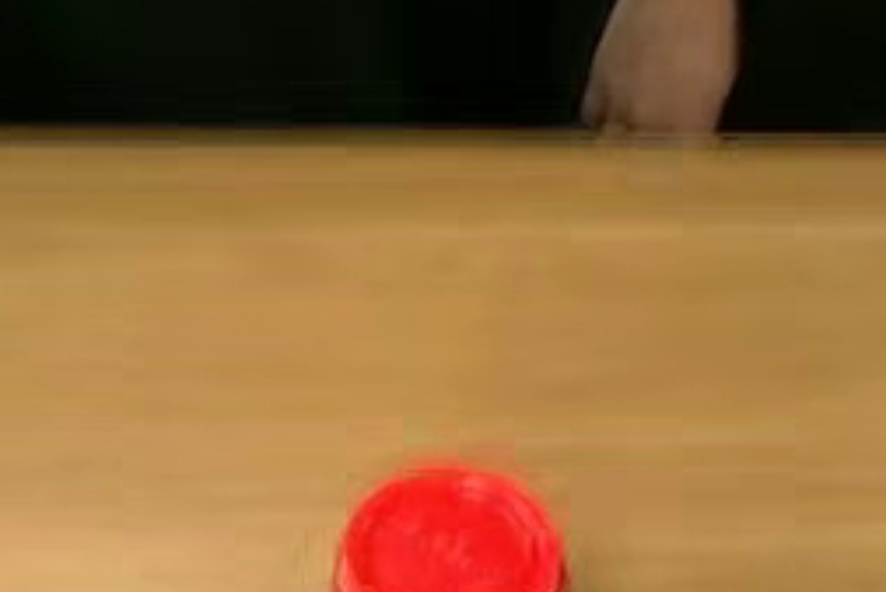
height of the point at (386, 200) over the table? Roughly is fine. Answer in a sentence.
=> It's 0 cm up.
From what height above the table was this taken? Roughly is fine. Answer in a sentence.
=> It's 42 cm up.
